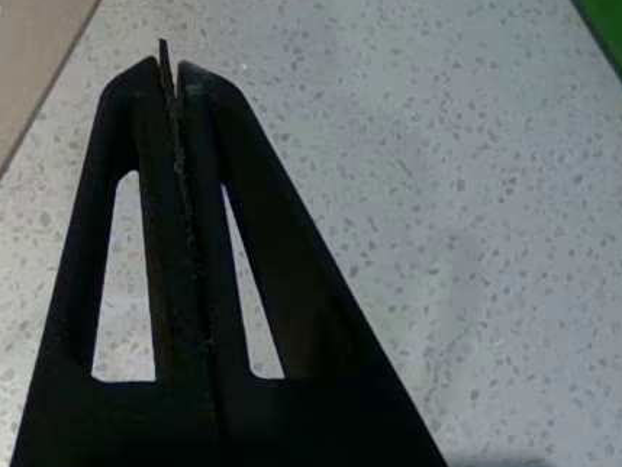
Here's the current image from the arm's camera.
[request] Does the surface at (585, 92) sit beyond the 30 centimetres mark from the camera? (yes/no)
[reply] Yes
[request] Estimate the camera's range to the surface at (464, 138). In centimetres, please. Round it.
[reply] 36 centimetres
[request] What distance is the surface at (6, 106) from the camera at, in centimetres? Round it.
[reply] 33 centimetres
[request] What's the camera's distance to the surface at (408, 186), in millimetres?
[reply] 352 millimetres
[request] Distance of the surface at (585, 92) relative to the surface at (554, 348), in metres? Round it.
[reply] 0.10 metres
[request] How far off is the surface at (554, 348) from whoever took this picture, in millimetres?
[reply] 340 millimetres
